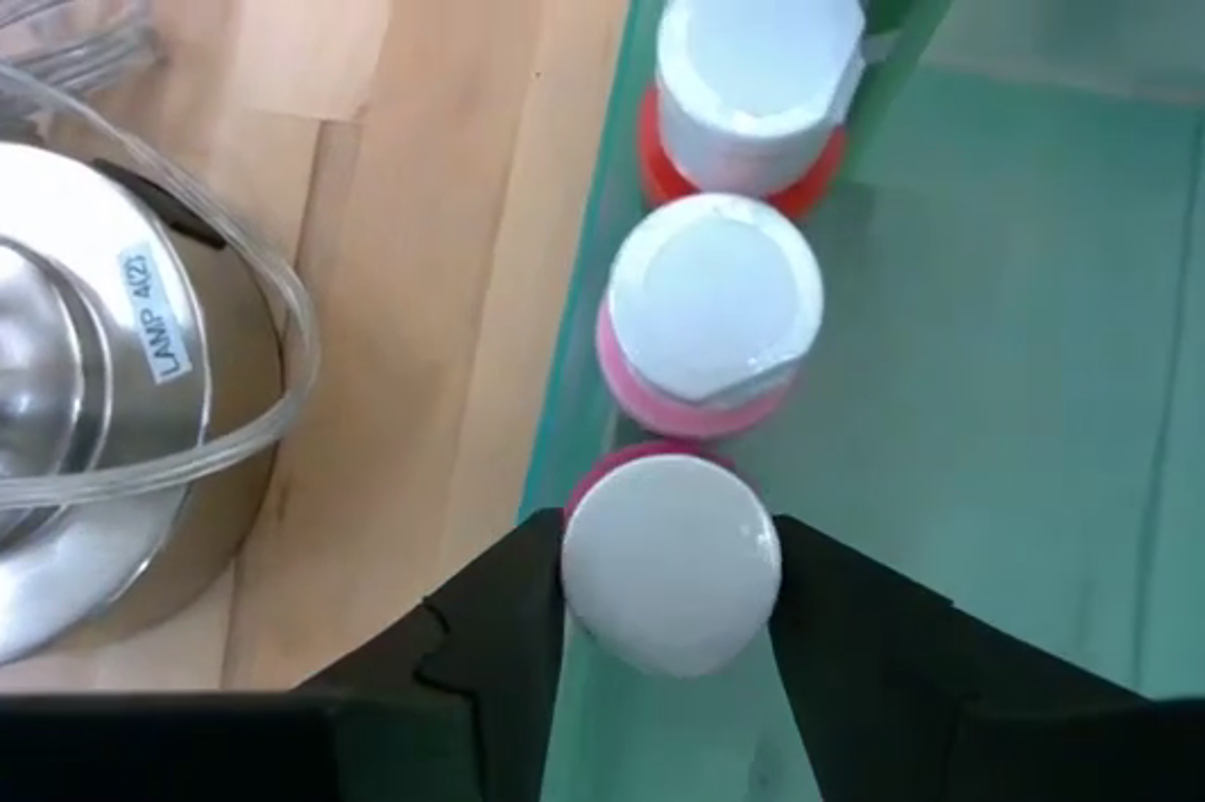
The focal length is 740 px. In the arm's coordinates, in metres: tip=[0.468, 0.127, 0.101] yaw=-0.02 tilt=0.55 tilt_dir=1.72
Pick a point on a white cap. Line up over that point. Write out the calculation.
White cap: at (673, 562)
Where the gripper would land: (665, 543)
Gap right in the image ≈ 0.001 m
Gap up in the image ≈ -0.003 m
Image right, in the arm's axes = (cos(yaw), sin(yaw)) = (cos(-0.02), sin(-0.02)) = (1.000, -0.020)
Image up, in the arm's axes = (-sin(yaw), cos(yaw)) = (0.020, 1.000)
Move = gap right · image right + gap up · image up = 0.001 · (1.000, -0.020) + (-0.003) · (0.020, 1.000) = (0.001, -0.003) m
Goal = tip + move = (0.468, 0.127) + (0.001, -0.003) = (0.469, 0.124) m
Distance to move = √(0.001² + (-0.003)²) = 0.003 m
Lined up to begin with (within 0.02 m)? 0.003 < 0.02, so yes
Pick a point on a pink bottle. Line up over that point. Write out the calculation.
Pink bottle: at (710, 306)
Where the gripper would land: (665, 543)
Gap right in the image ≈ 0.006 m
Gap up in the image ≈ 0.027 m
Image right, in the arm's axes = (cos(yaw), sin(yaw)) = (cos(-0.02), sin(-0.02)) = (1.000, -0.020)
Image up, in the arm's axes = (-sin(yaw), cos(yaw)) = (0.020, 1.000)
Move = gap right · image right + gap up · image up = 0.006 · (1.000, -0.020) + 0.027 · (0.020, 1.000) = (0.007, 0.027) m
Goal = tip + move = (0.468, 0.127) + (0.007, 0.027) = (0.475, 0.154) m
Distance to move = √(0.007² + 0.027²) = 0.028 m
Lined up to begin with (within 0.02 m)? 0.028 ≥ 0.02, so no
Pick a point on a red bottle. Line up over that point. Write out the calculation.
Red bottle: at (757, 91)
Where the gripper would land: (665, 543)
Gap right in the image ≈ 0.013 m
Gap up in the image ≈ 0.053 m
Image right, in the arm's axes = (cos(yaw), sin(yaw)) = (cos(-0.02), sin(-0.02)) = (1.000, -0.020)
Image up, in the arm's axes = (-sin(yaw), cos(yaw)) = (0.020, 1.000)
Move = gap right · image right + gap up · image up = 0.013 · (1.000, -0.020) + 0.053 · (0.020, 1.000) = (0.014, 0.053) m
Goal = tip + move = (0.468, 0.127) + (0.014, 0.053) = (0.482, 0.180) m
Distance to move = √(0.014² + 0.053²) = 0.055 m
Lined up to begin with (within 0.02 m)? 0.055 ≥ 0.02, so no
